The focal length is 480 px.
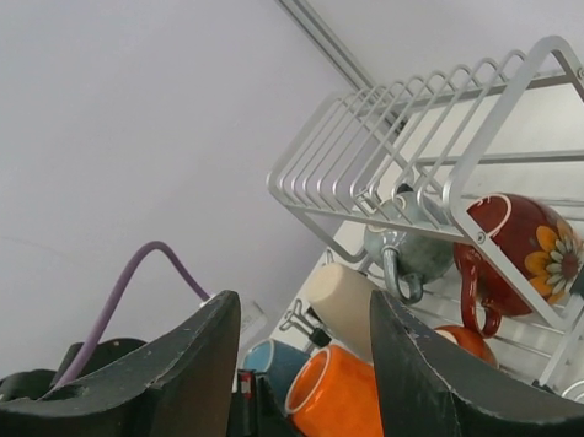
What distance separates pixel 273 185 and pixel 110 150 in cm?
33.5

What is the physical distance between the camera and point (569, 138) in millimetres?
590

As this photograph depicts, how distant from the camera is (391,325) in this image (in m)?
0.112

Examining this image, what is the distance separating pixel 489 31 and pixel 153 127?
0.530 metres

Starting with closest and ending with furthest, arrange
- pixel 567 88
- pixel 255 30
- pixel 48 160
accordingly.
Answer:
pixel 567 88 < pixel 48 160 < pixel 255 30

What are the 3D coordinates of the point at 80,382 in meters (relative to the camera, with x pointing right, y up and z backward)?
(-0.035, -0.027, -0.080)

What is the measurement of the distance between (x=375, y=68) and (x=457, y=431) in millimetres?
911

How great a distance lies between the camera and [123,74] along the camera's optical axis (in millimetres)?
756

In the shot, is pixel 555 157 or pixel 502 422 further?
pixel 555 157

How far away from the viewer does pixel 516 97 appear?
30.7 centimetres

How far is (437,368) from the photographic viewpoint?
0.279 ft

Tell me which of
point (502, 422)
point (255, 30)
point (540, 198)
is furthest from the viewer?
point (255, 30)

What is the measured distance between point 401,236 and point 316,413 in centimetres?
20.8

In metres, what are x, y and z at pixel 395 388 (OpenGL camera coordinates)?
(0.023, -0.038, -0.105)

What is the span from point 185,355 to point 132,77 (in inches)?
29.40

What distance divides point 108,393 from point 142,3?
80.7 cm

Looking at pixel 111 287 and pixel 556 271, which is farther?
pixel 111 287

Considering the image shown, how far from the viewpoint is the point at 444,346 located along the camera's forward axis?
97 millimetres

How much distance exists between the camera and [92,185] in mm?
740

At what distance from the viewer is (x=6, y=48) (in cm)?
68.5

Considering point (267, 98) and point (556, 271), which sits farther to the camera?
point (267, 98)

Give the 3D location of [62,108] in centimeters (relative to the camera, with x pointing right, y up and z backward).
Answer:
(-33.4, 15.9, -71.8)

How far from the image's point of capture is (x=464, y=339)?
0.391m
